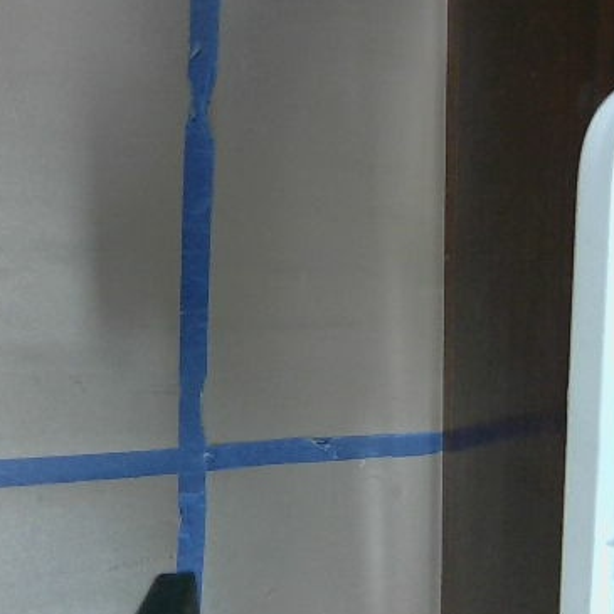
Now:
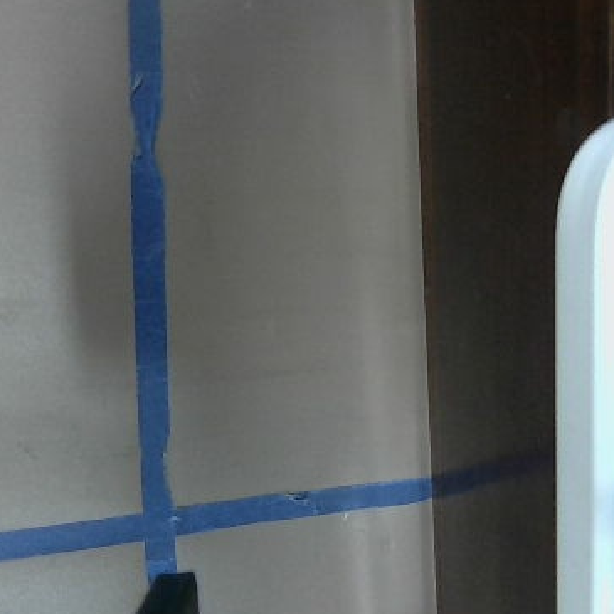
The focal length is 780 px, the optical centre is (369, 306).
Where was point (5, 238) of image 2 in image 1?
[70, 186]
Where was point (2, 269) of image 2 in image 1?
[65, 215]
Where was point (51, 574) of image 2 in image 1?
[92, 499]
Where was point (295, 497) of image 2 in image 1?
[317, 442]
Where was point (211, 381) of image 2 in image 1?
[246, 329]
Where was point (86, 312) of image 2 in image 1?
[138, 258]
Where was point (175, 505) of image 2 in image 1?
[209, 442]
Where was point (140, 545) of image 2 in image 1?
[174, 478]
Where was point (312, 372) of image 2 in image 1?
[338, 327]
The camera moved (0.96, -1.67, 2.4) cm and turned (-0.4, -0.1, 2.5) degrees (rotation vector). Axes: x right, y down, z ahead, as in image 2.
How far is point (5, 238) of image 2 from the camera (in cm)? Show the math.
Match in image 1: (70, 186)
Lens distortion: small
Without the rotation = (70, 186) rotated by (0.4, 0.1, -2.5) degrees = (66, 194)
Disparity in x = 66 − 5 = 61 px
Pixels from centre = 66 − 369 = -303 px
Depth = (focal length × move right − pixels from centre × move ahead) ÷ disparity = (780 × 0.96 − (-303) × 2.4) ÷ 61 = (748.8 − (-727.2)) ÷ 61 = 1476 ÷ 61 = 24.2 cm
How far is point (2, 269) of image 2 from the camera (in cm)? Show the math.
Match in image 1: (65, 215)
Lens distortion: small
Without the rotation = (65, 215) rotated by (0.4, 0.1, -2.5) degrees = (63, 223)
Disparity in x = 63 − 2 = 61 px
Pixels from centre = 63 − 369 = -306 px
Depth = (focal length × move right − pixels from centre × move ahead) ÷ disparity = (780 × 0.96 − (-306) × 2.4) ÷ 61 = (748.8 − (-734.4)) ÷ 61 = 1483.2 ÷ 61 = 24.3 cm
